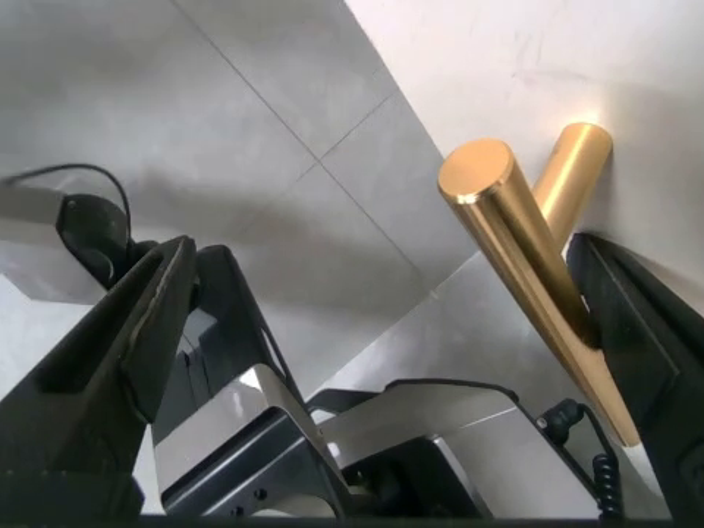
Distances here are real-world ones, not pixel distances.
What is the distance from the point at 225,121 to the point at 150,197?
13.7 centimetres

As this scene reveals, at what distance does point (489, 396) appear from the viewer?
52.9 cm

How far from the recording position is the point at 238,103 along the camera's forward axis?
0.588 metres

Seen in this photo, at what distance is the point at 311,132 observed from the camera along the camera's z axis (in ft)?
2.137

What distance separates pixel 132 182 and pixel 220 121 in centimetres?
13.4

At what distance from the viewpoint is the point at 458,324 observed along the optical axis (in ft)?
2.848

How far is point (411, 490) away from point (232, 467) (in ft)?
0.836

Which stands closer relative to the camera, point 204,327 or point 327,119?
point 204,327

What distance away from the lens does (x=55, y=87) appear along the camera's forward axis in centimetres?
50.9

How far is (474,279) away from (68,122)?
0.681 meters

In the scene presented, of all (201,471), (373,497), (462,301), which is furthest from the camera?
(462,301)

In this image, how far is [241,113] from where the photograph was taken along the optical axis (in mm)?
596

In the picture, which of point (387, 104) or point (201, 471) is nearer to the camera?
point (201, 471)

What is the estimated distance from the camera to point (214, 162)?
2.020 feet

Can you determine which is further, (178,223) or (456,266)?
(456,266)

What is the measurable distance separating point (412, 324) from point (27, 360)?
624 mm

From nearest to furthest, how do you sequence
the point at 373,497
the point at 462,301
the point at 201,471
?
the point at 201,471 < the point at 373,497 < the point at 462,301

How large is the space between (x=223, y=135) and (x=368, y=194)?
243mm

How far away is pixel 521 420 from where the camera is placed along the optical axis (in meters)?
0.503

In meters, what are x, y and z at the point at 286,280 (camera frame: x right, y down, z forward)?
(-0.106, 0.027, 0.778)

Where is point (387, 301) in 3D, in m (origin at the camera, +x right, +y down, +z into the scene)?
(0.068, 0.069, 0.896)

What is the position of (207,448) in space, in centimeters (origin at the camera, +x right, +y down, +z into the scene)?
(-11.3, 14.4, 37.2)

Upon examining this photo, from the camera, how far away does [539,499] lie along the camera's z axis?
47.3 cm
